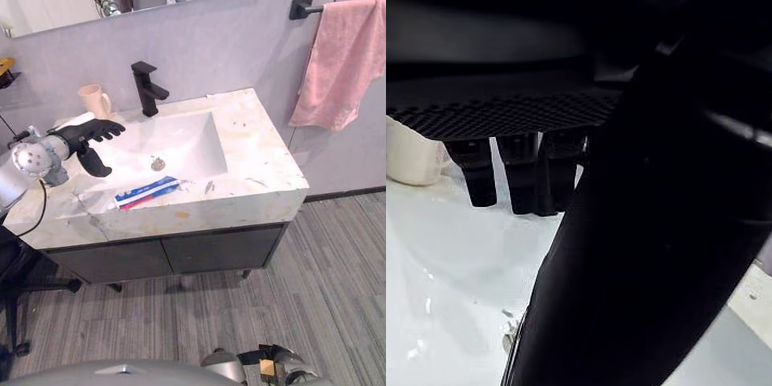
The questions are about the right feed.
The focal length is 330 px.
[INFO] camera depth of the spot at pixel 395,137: 395 mm
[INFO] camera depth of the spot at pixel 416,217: 398 mm
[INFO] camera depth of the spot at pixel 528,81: 57 mm
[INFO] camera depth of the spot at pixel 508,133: 79 mm
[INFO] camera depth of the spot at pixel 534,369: 63 mm
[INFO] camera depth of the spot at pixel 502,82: 57 mm
